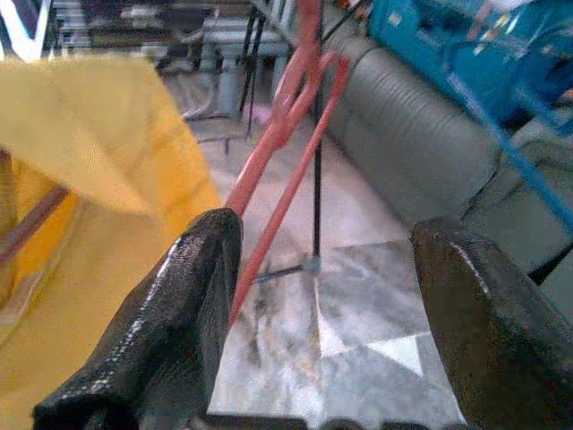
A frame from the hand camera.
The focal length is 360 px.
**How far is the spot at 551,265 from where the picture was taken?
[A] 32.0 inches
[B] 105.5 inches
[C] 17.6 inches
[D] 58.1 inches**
[A]

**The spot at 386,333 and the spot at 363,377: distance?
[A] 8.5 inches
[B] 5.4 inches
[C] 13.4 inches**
[B]

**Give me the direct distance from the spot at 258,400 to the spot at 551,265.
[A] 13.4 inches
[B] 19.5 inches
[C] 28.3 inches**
[C]

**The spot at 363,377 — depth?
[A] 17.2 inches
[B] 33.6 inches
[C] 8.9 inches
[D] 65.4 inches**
[B]

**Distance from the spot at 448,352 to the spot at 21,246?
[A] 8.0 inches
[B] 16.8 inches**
[A]

